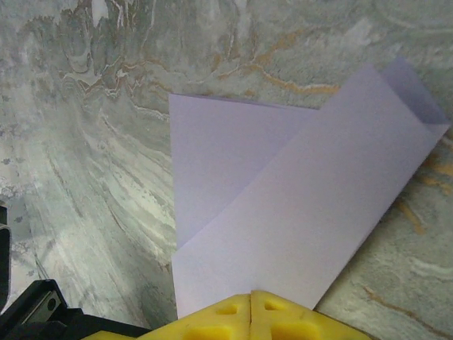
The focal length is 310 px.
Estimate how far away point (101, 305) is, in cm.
26.3
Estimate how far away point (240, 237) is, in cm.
9.3
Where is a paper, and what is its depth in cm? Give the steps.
Position in the image: (288, 192)
Edge pixels: (295, 108), (325, 290)
Span in pixels = sqrt((325 - 295)**2 + (290 - 108)**2) = 184 px
True span ~ 4.3 cm
Depth = focal length * true span / span in pixels = 310 * 4.3 / 184 = 7.2 cm
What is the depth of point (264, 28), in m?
0.074
